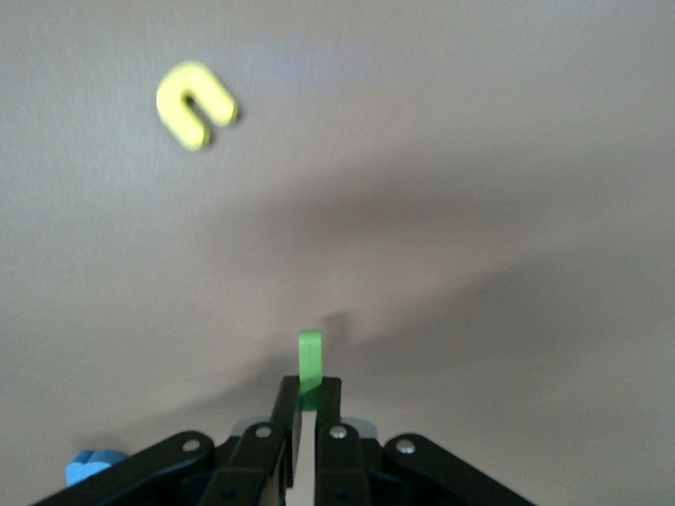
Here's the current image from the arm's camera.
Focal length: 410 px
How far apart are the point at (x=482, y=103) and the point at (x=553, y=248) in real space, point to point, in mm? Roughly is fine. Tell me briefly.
Estimated: 70 mm.

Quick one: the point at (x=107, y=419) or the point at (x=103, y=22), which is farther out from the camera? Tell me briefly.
That would be the point at (x=107, y=419).

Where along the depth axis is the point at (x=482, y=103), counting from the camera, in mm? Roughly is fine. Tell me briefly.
Somewhere near 162 mm.

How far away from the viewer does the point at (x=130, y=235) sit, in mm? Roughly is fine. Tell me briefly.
Depth: 165 mm.

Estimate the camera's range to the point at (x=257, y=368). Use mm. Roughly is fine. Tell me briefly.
Its depth is about 181 mm.

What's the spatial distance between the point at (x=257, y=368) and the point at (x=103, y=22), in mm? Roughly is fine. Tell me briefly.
148 mm

